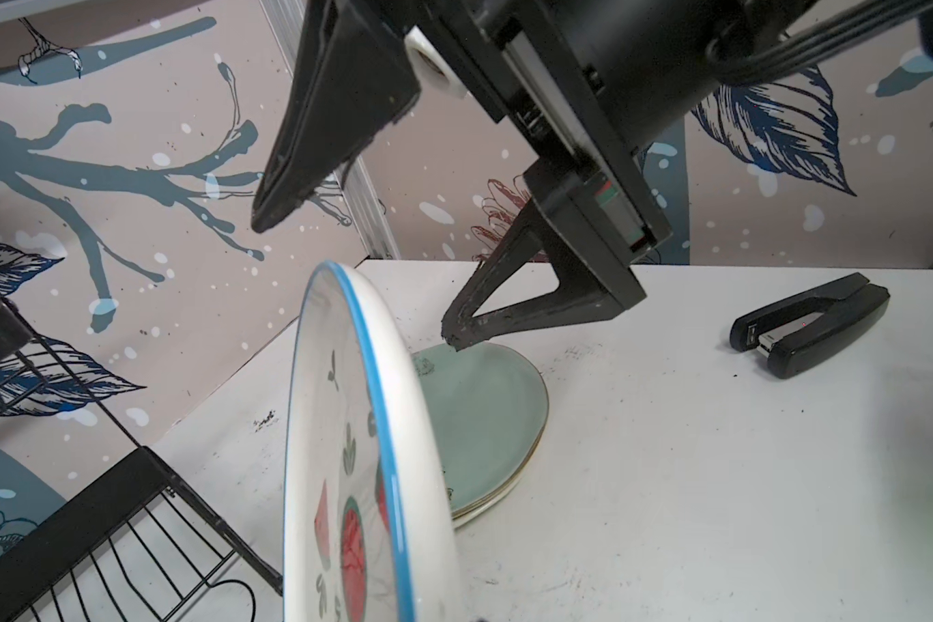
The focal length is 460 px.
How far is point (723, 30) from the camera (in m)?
0.113
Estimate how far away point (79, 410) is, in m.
0.547
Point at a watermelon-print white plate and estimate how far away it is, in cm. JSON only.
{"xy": [357, 511], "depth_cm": 16.3}
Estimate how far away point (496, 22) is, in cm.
9.8
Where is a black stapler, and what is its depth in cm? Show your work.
Location: (810, 322)
Opposite edges: (799, 293), (826, 359)
Apparent size = √((826 − 799)² + (359 − 293)²) = 71 px
Real size ≈ 5.3 cm
Distance from the camera = focal length × real size / apparent size = 460 × 5.3 / 71 = 34.3 cm
